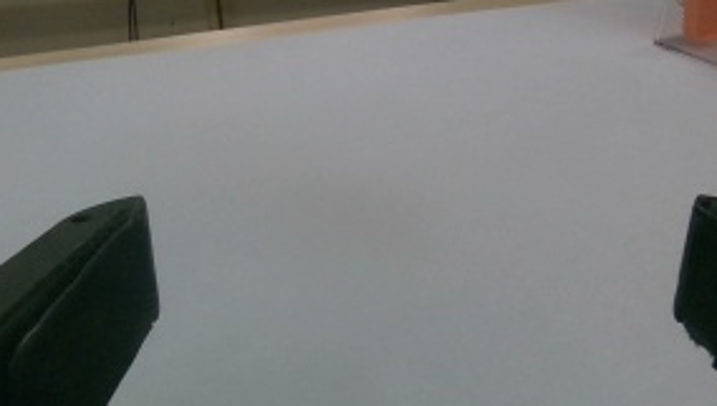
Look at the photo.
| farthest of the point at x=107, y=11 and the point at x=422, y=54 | point at x=107, y=11 |
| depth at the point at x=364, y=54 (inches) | 16 |
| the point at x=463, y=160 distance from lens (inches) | 11 |
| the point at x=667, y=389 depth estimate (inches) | 7 |
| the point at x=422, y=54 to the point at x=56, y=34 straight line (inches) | 48 |
